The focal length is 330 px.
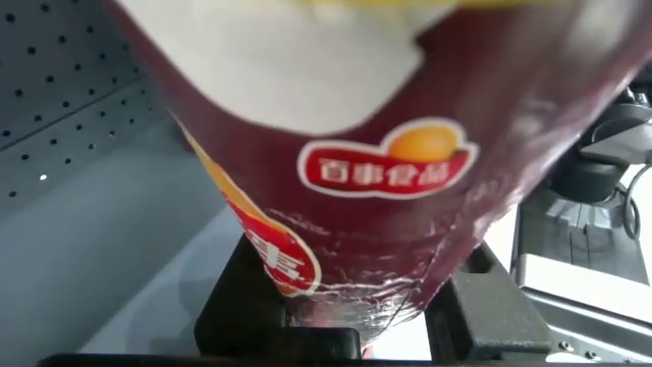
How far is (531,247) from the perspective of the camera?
42.9 centimetres

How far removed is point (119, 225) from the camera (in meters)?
0.285

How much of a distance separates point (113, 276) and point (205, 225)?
0.078m

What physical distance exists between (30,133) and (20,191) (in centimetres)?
5.1

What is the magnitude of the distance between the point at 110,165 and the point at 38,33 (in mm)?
126

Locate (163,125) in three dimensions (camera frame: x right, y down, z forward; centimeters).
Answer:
(-19.3, -7.4, 39.7)

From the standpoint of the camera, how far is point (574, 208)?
18.17 inches

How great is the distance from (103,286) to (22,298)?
1.96 inches

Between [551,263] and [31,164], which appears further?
[551,263]

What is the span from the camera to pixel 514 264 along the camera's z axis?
41.8cm

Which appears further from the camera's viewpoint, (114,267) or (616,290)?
(616,290)

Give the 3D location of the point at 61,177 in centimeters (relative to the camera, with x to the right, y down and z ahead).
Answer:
(-25.0, -1.0, 31.3)

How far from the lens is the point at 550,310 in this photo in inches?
14.91

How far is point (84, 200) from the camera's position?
0.988 ft

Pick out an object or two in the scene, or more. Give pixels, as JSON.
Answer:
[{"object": "can", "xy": [387, 153]}]

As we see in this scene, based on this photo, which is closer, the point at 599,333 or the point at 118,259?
the point at 118,259

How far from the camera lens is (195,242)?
28.2 centimetres

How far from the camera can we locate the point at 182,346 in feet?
0.724
